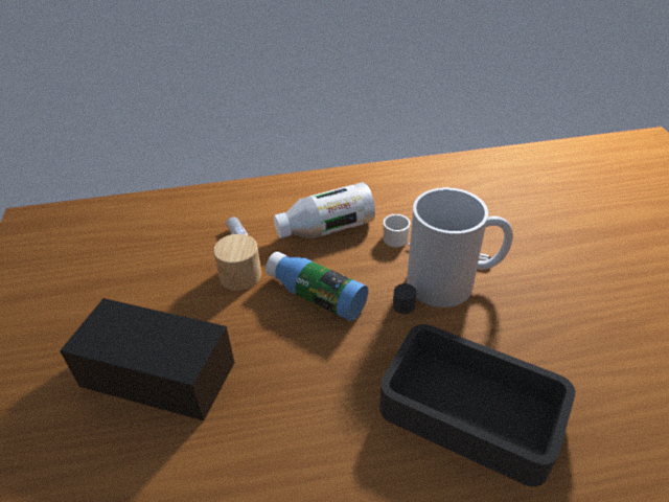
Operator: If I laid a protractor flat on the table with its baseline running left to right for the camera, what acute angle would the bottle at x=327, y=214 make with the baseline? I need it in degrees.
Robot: 23
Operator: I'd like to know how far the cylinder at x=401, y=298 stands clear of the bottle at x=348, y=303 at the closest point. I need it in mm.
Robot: 28
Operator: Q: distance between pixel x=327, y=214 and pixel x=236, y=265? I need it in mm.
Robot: 136
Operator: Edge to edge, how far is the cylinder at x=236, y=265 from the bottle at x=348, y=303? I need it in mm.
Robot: 12
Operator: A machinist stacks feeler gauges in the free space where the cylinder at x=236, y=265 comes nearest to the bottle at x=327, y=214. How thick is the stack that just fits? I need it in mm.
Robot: 42
